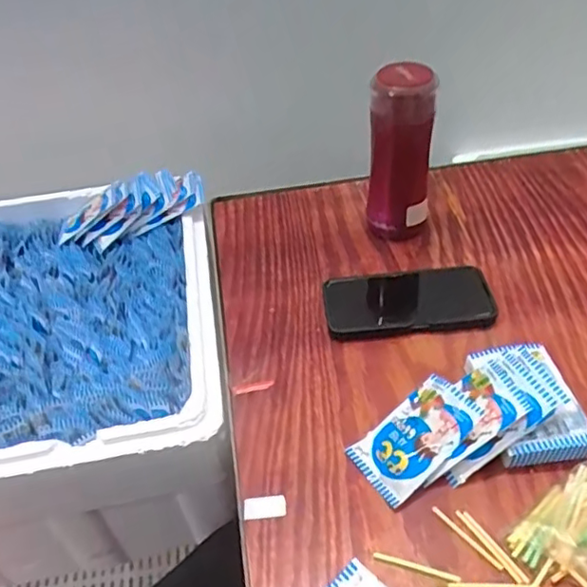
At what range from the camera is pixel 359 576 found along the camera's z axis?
408 millimetres

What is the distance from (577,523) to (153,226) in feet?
1.775

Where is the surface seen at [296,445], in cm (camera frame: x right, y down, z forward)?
(0.3, 13.0, 49.9)

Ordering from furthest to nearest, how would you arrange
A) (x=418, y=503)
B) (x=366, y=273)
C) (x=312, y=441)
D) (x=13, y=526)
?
1. (x=366, y=273)
2. (x=13, y=526)
3. (x=312, y=441)
4. (x=418, y=503)

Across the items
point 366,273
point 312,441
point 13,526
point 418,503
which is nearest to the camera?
point 418,503

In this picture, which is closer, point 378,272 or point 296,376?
point 296,376

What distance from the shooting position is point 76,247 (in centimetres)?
73.3

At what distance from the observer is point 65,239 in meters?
0.745

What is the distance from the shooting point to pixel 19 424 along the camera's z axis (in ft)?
1.805

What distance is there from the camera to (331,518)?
451 mm

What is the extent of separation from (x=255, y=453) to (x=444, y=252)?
334mm

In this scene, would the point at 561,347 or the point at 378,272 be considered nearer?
the point at 561,347

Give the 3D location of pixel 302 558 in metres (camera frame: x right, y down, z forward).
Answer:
(0.007, 0.195, 0.430)

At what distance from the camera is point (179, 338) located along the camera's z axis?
58.4 centimetres

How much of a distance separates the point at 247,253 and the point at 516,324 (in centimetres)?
30.5

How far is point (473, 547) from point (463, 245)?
1.183ft

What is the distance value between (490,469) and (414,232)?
0.986 feet

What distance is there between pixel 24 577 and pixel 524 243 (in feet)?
2.176

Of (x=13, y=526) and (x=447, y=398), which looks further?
(x=13, y=526)

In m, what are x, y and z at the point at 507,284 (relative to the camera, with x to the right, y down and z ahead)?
(0.228, -0.010, 0.628)

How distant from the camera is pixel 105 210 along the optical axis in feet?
2.360

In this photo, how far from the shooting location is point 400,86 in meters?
0.585

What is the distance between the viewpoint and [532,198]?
73.0 centimetres
